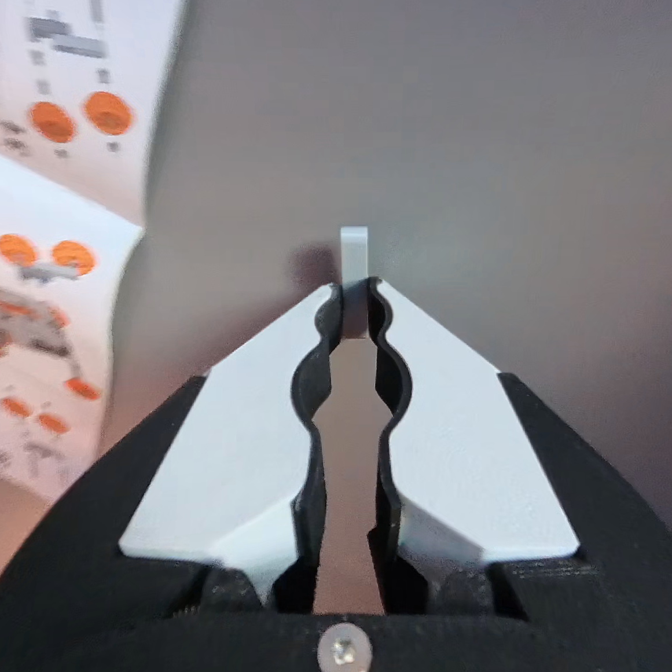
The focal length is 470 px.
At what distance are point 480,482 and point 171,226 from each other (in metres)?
0.140

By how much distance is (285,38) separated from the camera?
0.428 feet

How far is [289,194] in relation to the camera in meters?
0.152

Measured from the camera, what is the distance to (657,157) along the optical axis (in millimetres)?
120

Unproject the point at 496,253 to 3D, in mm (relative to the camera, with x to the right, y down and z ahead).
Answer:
(51, -27, 143)

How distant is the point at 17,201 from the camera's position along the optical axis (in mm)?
169

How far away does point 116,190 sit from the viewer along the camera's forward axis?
162 millimetres

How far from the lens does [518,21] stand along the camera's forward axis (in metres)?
0.115

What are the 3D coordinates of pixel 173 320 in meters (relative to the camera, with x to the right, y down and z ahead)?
(-0.064, -0.007, 0.189)

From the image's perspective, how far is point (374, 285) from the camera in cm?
13.0

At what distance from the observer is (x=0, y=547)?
311 millimetres

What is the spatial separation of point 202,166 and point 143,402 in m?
0.113

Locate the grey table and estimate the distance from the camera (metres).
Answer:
(554, 43), 0.115 metres

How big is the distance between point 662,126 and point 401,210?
2.84 inches

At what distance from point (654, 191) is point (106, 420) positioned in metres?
0.236
